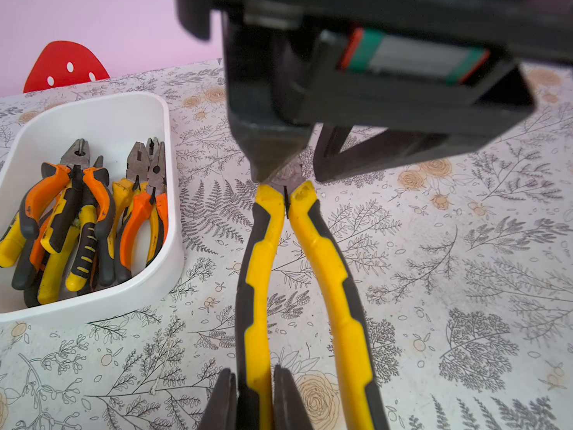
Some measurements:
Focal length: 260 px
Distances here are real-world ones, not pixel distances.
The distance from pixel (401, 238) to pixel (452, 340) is 9.3 cm.
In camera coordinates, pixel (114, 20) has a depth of 41.1 cm.
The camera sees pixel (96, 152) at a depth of 32.7 cm.
